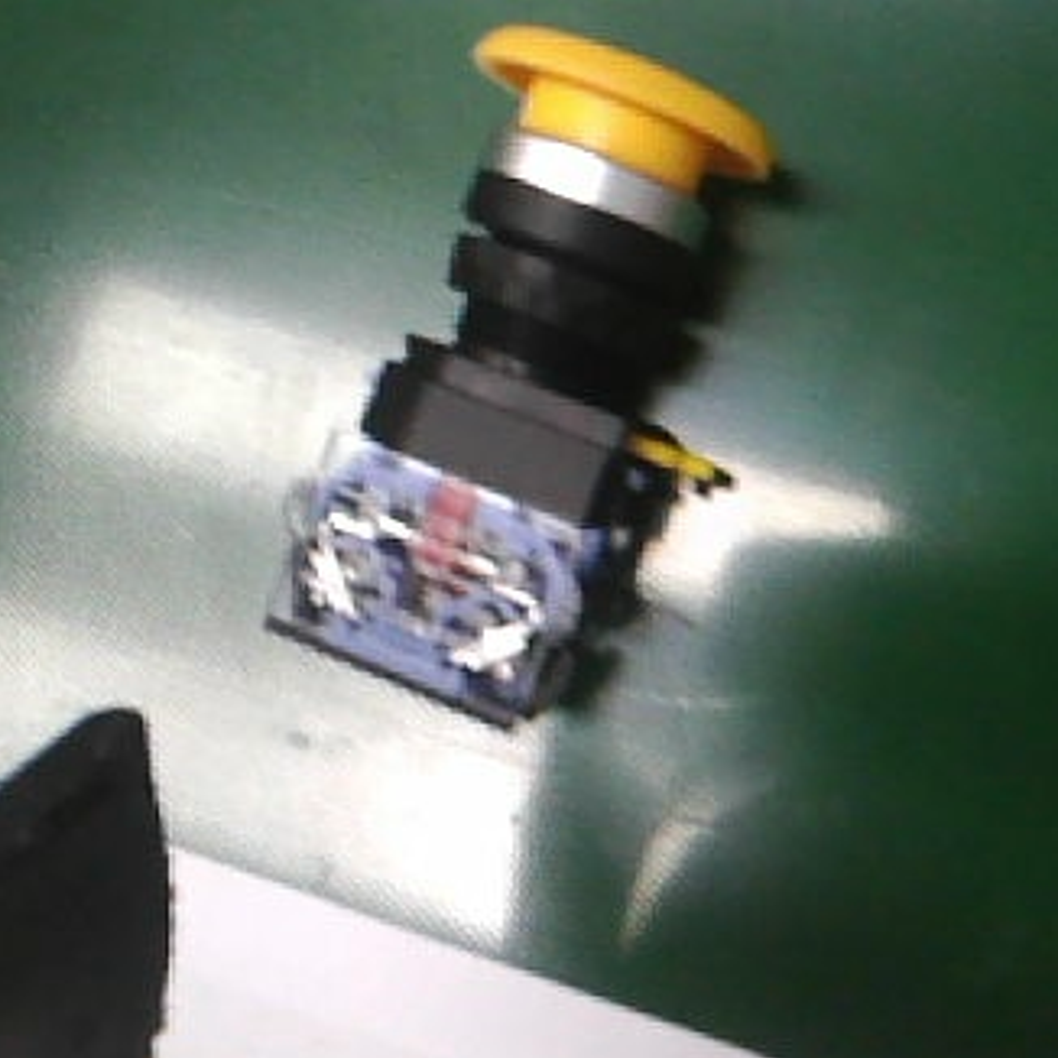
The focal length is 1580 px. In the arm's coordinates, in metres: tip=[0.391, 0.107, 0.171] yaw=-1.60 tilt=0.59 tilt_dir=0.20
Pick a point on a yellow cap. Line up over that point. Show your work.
Yellow cap: pixel (592, 95)
Going straight down, the gripper lands at: (776, 773)
Gap right in the picture ≈ -0.014 m
Gap up in the picture ≈ 0.075 m
Picture right, in the arm's axes = (cos(yaw), sin(yaw)) = (cos(-1.60), sin(-1.60)) = (-0.029, -1.000)
Picture up, in the arm's axes = (-sin(yaw), cos(yaw)) = (1.000, -0.029)
Move = gap right × picture right + gap up × picture up = -0.014 × (-0.029, -1.000) + 0.075 × (1.000, -0.029) = (0.075, 0.012) m
New position = tip + move = (0.391, 0.107) + (0.075, 0.012) = (0.466, 0.119) m
Length of the move = √(0.075² + 0.012²) = 0.076 m
Lined up before the move (within 0.02 m)? 0.076 ≥ 0.02, so no
